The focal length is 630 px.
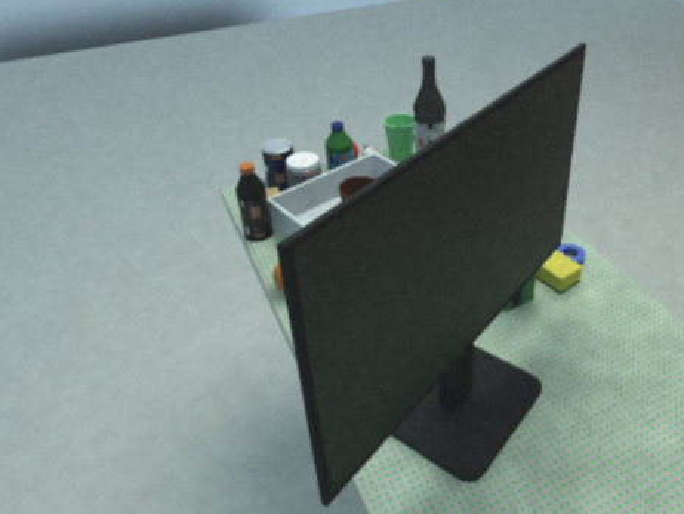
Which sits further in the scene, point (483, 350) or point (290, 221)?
point (290, 221)

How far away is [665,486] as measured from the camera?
0.844 meters

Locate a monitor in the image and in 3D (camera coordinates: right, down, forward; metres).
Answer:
(431, 286), at (0.106, 0.035, 0.742)

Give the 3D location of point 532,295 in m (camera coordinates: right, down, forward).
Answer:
(0.354, 0.073, 1.144)

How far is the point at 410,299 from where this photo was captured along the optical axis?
2.344 feet

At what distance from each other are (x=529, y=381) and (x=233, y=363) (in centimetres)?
150.6

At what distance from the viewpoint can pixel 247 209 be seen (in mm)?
1328

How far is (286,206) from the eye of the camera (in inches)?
55.42

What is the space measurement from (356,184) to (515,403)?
2.065 ft

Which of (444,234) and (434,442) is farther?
(434,442)

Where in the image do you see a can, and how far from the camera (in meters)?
(277, 162), 1.482 meters

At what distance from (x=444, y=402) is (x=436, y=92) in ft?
2.423

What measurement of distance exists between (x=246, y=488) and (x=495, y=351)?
3.742ft

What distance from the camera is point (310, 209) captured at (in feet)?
4.770

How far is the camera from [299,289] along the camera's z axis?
555 millimetres

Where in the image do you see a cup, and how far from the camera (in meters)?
(400, 135), 1.542 meters

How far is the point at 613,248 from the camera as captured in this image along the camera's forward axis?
261.7cm

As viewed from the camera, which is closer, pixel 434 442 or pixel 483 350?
pixel 434 442

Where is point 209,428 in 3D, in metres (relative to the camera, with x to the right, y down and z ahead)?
(-0.410, 0.536, 2.124)

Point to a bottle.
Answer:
(428, 107)

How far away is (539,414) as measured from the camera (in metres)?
0.959
